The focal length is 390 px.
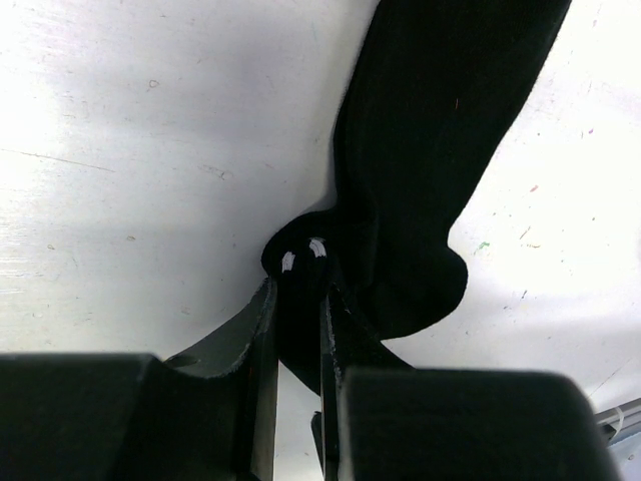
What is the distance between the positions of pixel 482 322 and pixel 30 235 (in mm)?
234

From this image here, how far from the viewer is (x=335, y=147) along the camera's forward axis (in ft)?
0.468

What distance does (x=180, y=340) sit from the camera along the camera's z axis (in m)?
0.153

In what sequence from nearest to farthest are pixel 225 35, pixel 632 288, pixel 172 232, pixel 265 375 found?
pixel 265 375, pixel 225 35, pixel 172 232, pixel 632 288

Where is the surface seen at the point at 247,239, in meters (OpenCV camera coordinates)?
(-0.026, -0.001, 0.145)

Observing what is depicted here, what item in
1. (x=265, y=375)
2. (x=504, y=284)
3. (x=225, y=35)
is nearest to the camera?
(x=265, y=375)

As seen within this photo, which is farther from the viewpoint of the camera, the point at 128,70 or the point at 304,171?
the point at 304,171

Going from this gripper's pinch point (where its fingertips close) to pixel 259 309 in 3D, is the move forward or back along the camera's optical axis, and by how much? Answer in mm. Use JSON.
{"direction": "back", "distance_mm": 39}

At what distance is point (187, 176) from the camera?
12.5 centimetres

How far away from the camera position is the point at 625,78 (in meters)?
0.195

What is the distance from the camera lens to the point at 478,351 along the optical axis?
0.260 m

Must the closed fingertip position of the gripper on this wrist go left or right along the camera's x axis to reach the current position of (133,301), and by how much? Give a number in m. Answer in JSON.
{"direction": "left", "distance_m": 0.059}

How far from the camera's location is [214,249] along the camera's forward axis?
14.1 centimetres

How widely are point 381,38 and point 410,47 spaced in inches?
0.49

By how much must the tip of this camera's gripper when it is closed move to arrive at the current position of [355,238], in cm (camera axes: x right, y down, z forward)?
(2.0, -1.9, 0.6)

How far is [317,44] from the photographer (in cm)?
12.3

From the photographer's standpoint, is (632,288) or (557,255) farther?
(632,288)

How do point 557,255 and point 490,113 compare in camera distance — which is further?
point 557,255

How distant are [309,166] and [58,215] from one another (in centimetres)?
8.1

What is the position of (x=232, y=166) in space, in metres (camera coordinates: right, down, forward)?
(-0.029, -0.025, 0.130)

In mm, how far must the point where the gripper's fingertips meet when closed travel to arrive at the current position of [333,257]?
17

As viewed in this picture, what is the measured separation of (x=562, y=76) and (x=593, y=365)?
311 millimetres

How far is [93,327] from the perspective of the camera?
135 mm

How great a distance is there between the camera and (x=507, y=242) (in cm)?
21.6

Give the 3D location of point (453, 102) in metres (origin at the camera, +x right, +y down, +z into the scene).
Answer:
(0.053, -0.055, 0.153)

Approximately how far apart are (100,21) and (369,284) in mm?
130

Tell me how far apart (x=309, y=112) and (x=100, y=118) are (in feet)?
0.208
